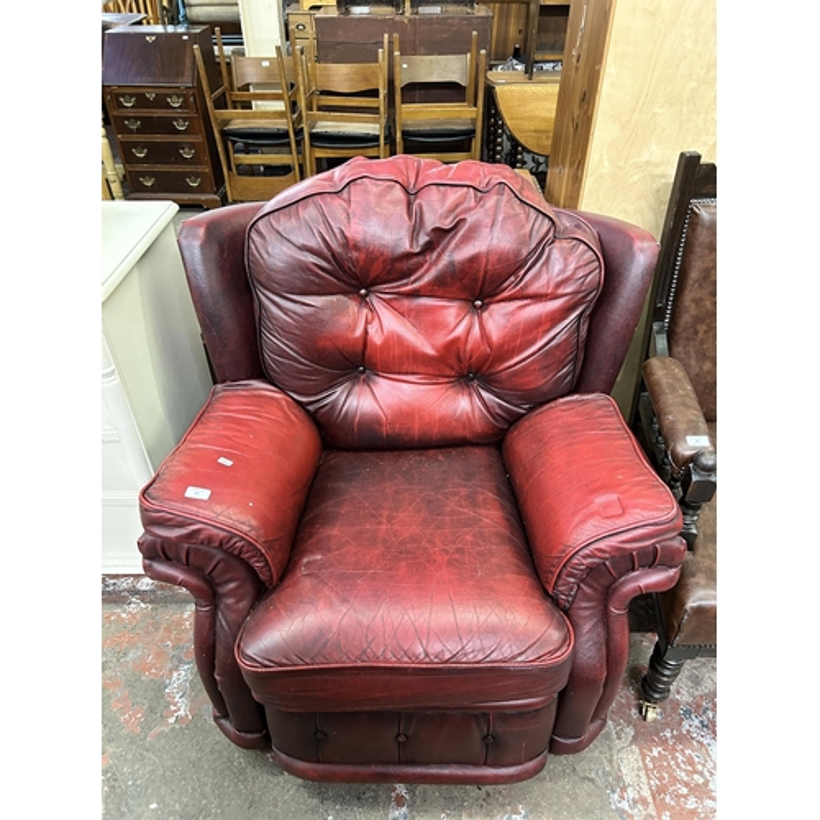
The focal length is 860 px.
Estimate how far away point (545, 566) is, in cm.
139.8
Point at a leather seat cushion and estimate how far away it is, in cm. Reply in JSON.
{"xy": [409, 594], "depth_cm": 136.8}
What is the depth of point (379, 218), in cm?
156.1
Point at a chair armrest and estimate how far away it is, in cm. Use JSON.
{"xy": [592, 542], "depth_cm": 134.4}
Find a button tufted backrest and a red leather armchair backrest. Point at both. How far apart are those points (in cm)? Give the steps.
Button tufted backrest: at (420, 300), depth ≈ 163.6 cm
Red leather armchair backrest: at (235, 292), depth ≈ 162.9 cm
Difference across the image ≈ 35.2 cm
Depth difference = 163.6 − 162.9 = 0.7 cm
Distance = √(difference across the image² + depth difference²) = √(35.2² + 0.7²) = 35.2 cm
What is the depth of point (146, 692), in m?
1.723
